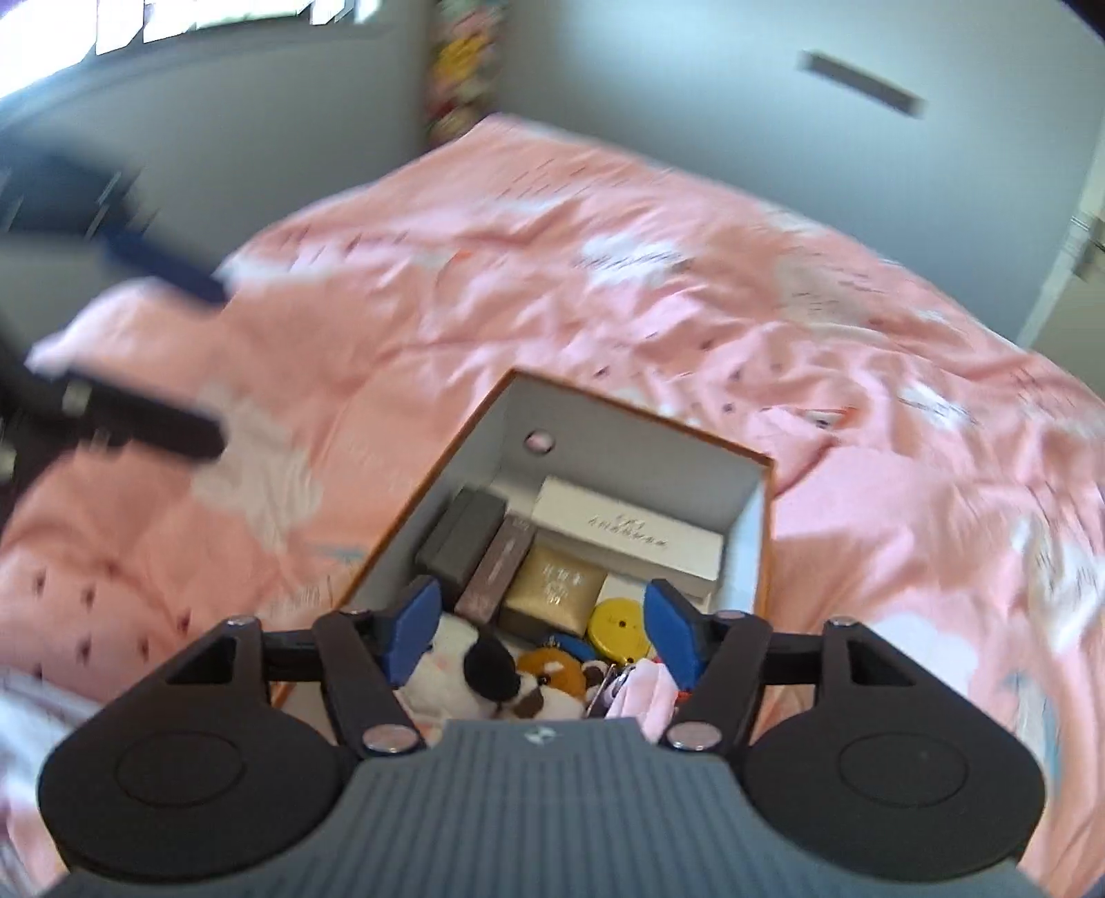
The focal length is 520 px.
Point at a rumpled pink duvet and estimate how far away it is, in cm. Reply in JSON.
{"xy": [554, 263], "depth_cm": 71.2}
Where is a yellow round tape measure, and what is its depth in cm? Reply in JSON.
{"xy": [618, 628], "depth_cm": 35.6}
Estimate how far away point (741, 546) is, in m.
0.366
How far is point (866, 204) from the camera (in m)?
1.427
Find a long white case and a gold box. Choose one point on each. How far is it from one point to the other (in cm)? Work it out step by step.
Long white case: pixel (629, 528), depth ≈ 41.3 cm
Gold box: pixel (557, 588), depth ≈ 34.8 cm
Gap across the image ≈ 6.9 cm
Depth gap = 41.3 − 34.8 = 6.5 cm
Distance = √(gap across the image² + depth gap²) = √(6.9² + 6.5²) = 9.5 cm
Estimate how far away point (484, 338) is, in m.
0.558
